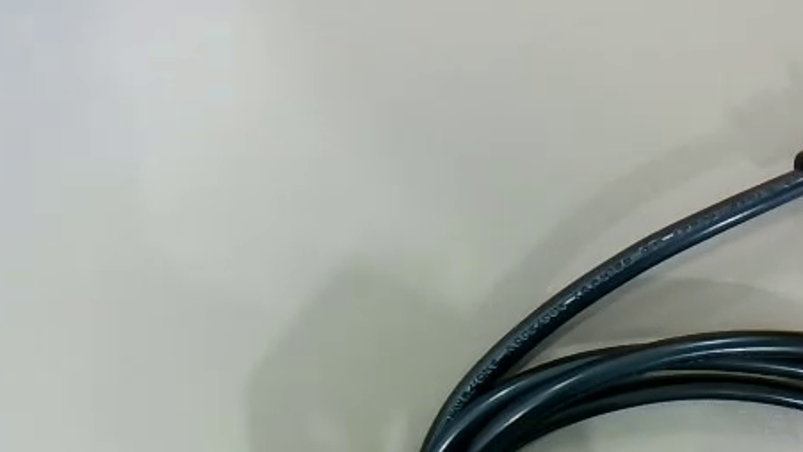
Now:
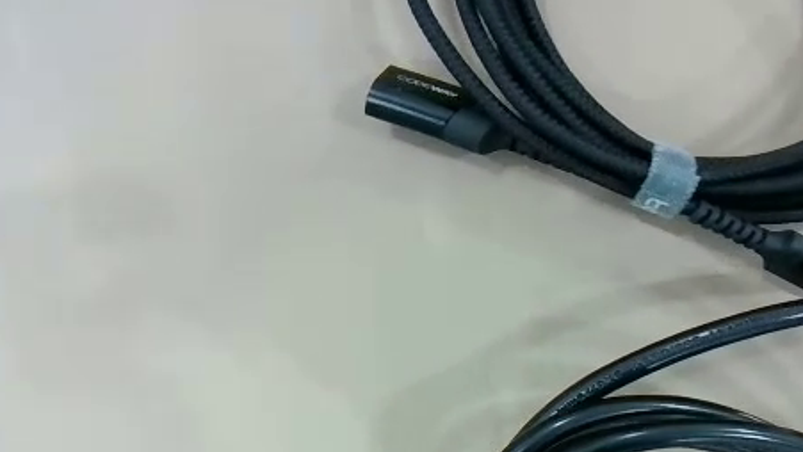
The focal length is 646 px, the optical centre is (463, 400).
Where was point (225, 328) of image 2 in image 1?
out of view
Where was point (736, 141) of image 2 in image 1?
out of view
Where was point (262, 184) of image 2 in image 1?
out of view
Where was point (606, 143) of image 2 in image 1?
out of view
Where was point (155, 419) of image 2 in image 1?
out of view
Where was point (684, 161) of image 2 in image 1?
out of view
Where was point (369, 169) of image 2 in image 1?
out of view
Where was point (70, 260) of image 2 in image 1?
out of view
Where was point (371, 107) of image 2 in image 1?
out of view
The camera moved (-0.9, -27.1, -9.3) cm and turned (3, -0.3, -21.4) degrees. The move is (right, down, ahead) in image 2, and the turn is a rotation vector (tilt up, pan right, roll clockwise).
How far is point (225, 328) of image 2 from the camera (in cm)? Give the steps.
Match in image 1: out of view, so can't triangulate
Depth by eye ≈ 17.2 cm
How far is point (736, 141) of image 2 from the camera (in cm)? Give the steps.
Match in image 1: out of view, so can't triangulate
Depth by eye ≈ 15.1 cm
